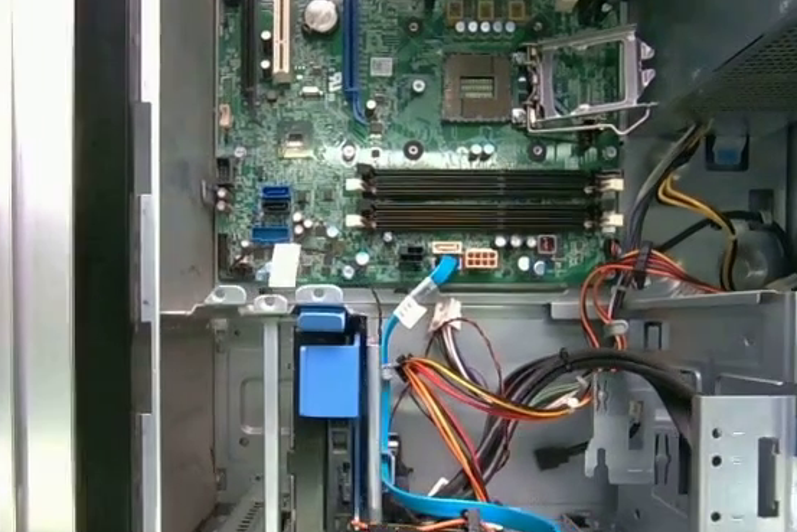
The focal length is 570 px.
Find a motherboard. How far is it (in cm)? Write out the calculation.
Pixel: (388, 143)
Edge pixels: (216, 131), (611, 131)
Apparent size = 611 − 216 = 395 px
Real size ≈ 24.0 cm
Distance = focal length × real size ÷ apparent size = 570 × 24.0 ÷ 395 = 34.6 cm
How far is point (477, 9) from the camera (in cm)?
34.4
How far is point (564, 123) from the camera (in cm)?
34.2
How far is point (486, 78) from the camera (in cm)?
34.4
